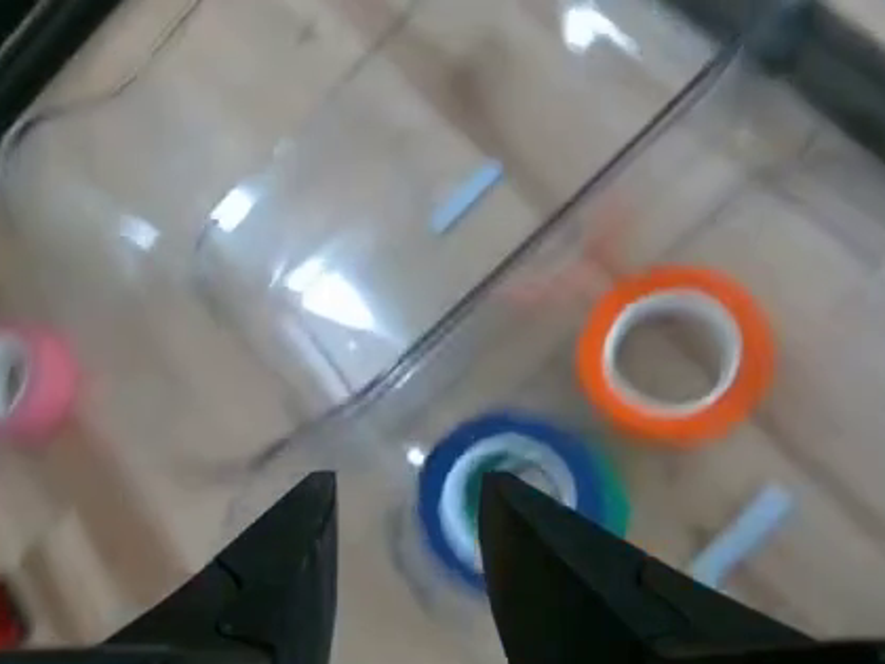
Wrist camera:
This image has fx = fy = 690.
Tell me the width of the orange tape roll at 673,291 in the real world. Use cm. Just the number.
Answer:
6.0
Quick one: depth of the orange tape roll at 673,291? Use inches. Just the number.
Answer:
9.3
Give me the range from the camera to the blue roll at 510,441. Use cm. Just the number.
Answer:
22.5
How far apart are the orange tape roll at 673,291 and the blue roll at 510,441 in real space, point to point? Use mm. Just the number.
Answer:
78
